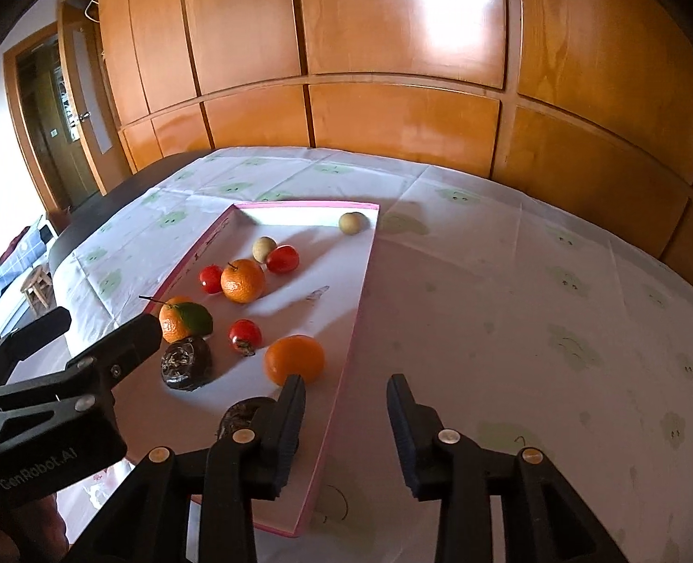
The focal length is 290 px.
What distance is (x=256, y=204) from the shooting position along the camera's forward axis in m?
0.331

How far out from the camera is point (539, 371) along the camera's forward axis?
18.8cm

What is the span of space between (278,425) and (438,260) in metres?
0.242

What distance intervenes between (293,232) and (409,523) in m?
0.299

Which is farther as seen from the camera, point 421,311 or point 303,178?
point 303,178

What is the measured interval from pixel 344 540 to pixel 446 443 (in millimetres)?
115

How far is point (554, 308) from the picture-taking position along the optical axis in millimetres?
232

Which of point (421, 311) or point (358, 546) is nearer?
point (358, 546)

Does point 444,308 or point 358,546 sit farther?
point 444,308

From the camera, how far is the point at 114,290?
28.7 cm

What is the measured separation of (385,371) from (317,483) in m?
0.093

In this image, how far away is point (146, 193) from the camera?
0.527 metres

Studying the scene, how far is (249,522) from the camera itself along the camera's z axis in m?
0.044

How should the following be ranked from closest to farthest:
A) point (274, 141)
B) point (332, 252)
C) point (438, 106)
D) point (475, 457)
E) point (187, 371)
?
point (475, 457), point (187, 371), point (332, 252), point (438, 106), point (274, 141)

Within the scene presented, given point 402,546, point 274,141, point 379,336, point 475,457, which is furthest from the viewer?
point 274,141

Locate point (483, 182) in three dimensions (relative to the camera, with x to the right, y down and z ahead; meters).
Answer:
(0.223, -0.166, 0.415)

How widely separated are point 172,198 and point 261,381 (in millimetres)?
454

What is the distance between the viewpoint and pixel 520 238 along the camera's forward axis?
0.308 metres

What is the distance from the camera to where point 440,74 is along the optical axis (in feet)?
1.180

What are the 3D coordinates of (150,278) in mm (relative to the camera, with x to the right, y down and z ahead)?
(-241, -9, 296)

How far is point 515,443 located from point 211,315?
254 mm

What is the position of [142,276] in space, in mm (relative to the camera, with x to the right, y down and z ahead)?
(-259, -12, 301)

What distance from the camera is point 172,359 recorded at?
0.583 feet
